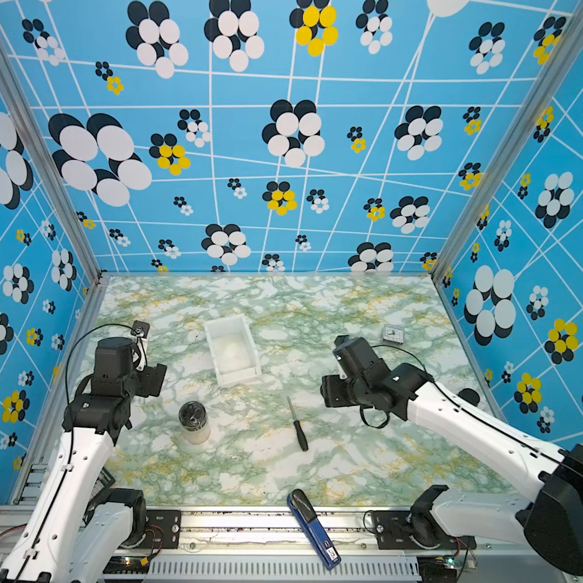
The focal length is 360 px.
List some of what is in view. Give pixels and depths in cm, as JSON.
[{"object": "black handled screwdriver", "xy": [296, 421], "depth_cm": 89.4}, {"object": "small grey square box", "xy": [395, 334], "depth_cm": 104.2}, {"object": "white jar black lid", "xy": [193, 416], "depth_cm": 79.8}, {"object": "white plastic bin", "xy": [234, 353], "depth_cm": 102.8}]
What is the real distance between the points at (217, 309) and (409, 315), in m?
0.598
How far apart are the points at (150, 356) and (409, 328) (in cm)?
77.5
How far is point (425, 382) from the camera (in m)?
0.562
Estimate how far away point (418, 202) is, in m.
1.044
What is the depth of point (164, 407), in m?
0.928
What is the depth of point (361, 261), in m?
1.230
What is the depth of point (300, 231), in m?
1.145
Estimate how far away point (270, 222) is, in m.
1.115
